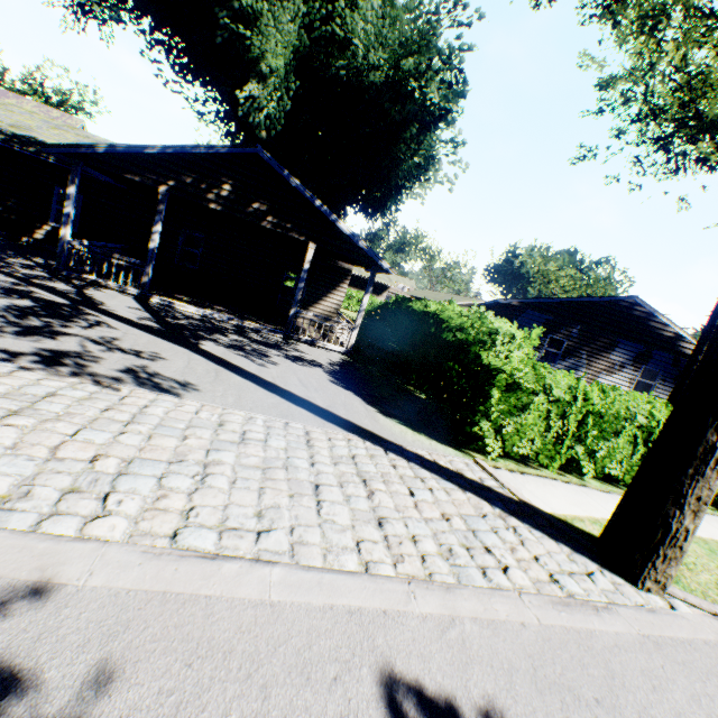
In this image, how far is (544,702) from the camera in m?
2.79

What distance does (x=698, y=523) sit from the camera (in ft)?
15.2

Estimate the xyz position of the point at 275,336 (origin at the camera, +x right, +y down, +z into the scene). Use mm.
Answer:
(-3114, -857, 13375)

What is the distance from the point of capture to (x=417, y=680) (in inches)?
104

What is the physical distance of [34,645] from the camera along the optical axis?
212 centimetres

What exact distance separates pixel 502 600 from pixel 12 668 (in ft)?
12.7

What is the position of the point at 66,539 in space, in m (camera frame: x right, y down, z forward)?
(-2.29, 1.41, 2.82)

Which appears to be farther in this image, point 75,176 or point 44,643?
point 75,176

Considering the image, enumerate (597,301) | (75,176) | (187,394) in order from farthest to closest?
(597,301), (75,176), (187,394)

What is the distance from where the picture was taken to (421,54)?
16.5 meters

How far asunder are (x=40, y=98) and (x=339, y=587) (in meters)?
72.8

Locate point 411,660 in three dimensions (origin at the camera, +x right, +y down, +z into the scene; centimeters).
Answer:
(40, 233, 278)

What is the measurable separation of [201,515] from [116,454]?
128 centimetres

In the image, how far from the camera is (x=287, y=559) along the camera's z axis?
3.33 metres

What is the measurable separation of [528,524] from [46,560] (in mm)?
5707

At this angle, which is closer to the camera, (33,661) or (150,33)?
(33,661)

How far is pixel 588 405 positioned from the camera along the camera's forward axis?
312 inches

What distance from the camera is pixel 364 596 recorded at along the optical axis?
10.5 feet

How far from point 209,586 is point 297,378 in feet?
20.9

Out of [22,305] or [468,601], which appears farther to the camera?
[22,305]

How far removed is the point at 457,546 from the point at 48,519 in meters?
4.09

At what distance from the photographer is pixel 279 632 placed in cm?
266

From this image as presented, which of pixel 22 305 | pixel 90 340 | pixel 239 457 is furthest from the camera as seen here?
pixel 22 305
